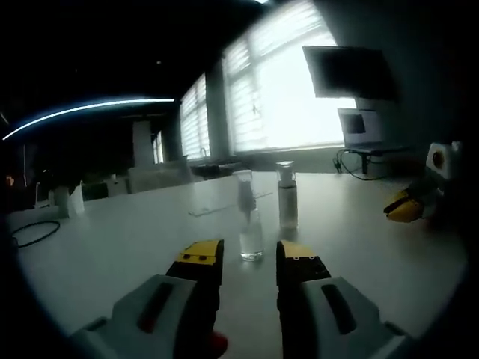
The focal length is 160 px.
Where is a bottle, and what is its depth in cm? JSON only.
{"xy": [287, 176], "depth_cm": 25.7}
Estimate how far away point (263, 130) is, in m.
1.75
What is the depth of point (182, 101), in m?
3.87
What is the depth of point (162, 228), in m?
0.31
